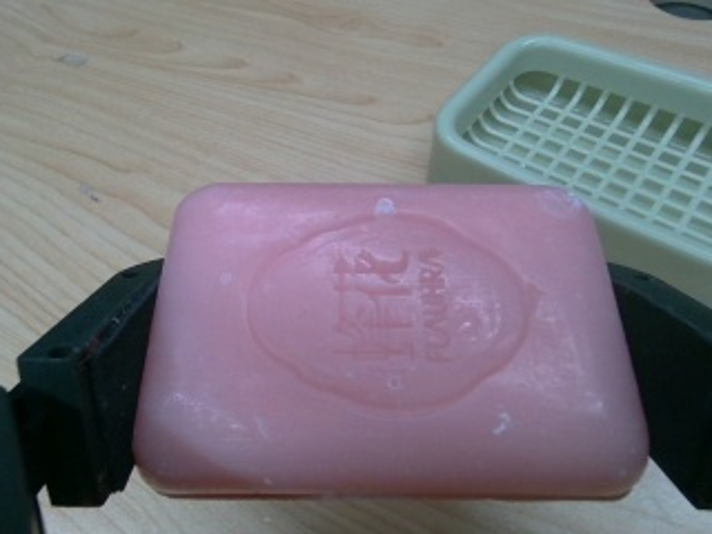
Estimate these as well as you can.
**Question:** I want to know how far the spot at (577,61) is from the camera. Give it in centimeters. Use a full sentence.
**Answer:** From the viewpoint of this photo, the spot at (577,61) is 20.6 cm away.

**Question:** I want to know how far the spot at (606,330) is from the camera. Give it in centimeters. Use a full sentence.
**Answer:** From the viewpoint of this photo, the spot at (606,330) is 7.8 cm away.

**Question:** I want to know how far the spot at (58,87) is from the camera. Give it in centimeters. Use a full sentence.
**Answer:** From the viewpoint of this photo, the spot at (58,87) is 28.0 cm away.

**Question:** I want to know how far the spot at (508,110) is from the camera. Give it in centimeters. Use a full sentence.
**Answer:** From the viewpoint of this photo, the spot at (508,110) is 21.5 cm away.

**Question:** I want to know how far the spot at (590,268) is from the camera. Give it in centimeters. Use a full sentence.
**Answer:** From the viewpoint of this photo, the spot at (590,268) is 8.3 cm away.

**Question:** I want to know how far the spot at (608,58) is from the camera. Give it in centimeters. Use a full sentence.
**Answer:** From the viewpoint of this photo, the spot at (608,58) is 20.0 cm away.

